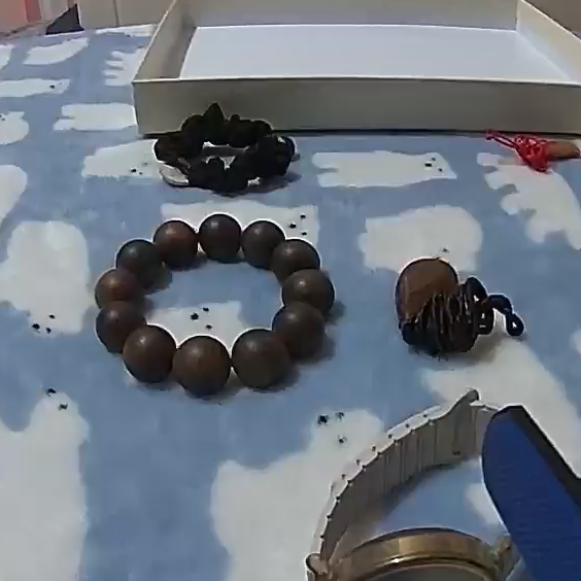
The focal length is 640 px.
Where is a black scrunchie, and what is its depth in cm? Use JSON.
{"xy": [260, 150], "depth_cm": 32.3}
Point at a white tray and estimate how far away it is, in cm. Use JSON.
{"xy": [288, 58], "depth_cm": 48.5}
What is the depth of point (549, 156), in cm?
33.1
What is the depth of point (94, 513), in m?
0.171
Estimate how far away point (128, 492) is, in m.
0.177
